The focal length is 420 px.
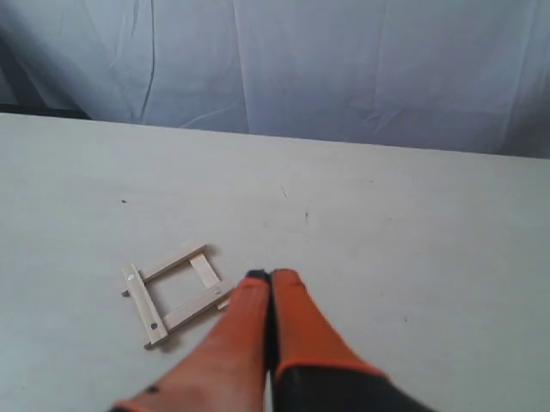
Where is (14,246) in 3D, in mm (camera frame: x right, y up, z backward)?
(-338, -75, -557)

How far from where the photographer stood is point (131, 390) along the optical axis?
410 millimetres

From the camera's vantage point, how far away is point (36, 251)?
549mm

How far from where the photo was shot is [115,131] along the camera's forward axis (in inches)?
29.89

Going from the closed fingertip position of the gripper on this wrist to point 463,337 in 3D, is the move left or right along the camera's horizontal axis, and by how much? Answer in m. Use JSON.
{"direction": "right", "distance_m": 0.194}

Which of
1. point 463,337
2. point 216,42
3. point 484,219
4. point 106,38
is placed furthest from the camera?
point 106,38

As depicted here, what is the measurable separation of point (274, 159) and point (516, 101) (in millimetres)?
401

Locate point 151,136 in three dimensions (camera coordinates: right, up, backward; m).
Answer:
(-0.213, 0.092, -0.742)

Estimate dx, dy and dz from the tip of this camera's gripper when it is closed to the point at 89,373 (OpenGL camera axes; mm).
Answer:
(-182, -151, -304)

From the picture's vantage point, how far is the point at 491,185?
0.609m

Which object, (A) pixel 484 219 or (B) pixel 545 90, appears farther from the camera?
(B) pixel 545 90

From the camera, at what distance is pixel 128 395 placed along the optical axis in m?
0.406

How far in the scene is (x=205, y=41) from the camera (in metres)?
0.773

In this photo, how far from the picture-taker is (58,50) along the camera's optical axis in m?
0.886

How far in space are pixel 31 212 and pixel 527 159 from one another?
0.735 m

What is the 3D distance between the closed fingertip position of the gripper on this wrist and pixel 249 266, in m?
0.403

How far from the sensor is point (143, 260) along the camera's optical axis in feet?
1.744

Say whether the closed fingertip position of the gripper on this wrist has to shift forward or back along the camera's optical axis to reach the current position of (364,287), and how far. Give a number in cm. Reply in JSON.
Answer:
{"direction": "forward", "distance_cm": 36.7}

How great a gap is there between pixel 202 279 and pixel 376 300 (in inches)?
7.94

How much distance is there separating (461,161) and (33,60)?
2.981 feet

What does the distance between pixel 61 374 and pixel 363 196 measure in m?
0.421

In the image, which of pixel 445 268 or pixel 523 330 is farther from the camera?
pixel 445 268

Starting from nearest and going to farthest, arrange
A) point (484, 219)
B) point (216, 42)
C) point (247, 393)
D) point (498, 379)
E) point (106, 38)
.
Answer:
point (247, 393), point (498, 379), point (484, 219), point (216, 42), point (106, 38)

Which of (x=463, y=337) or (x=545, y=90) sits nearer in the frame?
(x=463, y=337)

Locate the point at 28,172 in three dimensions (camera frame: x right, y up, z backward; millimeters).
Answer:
(-389, 27, -679)

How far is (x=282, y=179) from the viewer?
0.639 m

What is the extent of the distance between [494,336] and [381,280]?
124 mm
